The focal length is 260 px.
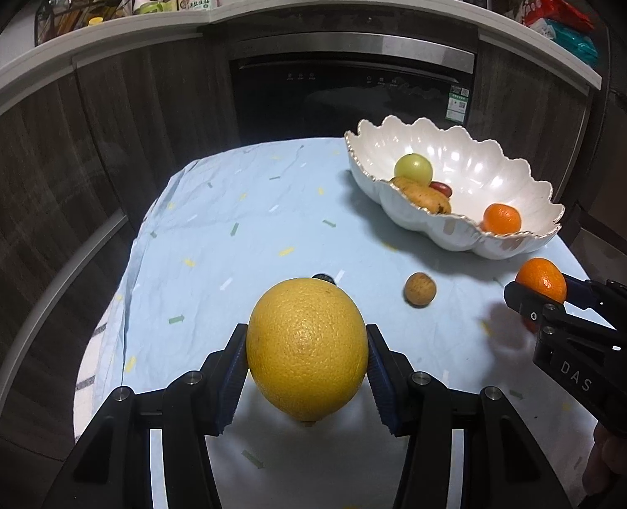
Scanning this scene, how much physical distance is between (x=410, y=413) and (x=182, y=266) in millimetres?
221

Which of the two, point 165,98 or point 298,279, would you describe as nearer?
point 298,279

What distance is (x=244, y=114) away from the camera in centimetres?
60.7

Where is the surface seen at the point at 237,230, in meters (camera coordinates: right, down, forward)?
(-0.078, -0.025, 0.253)

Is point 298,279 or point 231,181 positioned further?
point 231,181

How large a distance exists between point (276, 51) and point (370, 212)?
491 millimetres

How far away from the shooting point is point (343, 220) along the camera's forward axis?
26.6 cm

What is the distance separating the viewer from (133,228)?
450mm

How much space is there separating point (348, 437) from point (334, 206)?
0.230m

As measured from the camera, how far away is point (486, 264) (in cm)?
22.0

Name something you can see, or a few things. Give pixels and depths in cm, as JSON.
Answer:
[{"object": "blue cloth", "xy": [226, 215], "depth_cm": 27.1}, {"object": "large yellow citrus", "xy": [307, 350], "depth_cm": 8.0}]

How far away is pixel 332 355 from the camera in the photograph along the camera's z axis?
8.1cm

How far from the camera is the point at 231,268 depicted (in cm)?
21.8

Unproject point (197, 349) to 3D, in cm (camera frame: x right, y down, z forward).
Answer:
(-8.4, 6.8, 16.3)

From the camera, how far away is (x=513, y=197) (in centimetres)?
27.3

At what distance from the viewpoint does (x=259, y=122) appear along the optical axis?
0.616m

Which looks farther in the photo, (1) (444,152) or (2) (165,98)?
(2) (165,98)

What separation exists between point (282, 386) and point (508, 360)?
0.603 feet
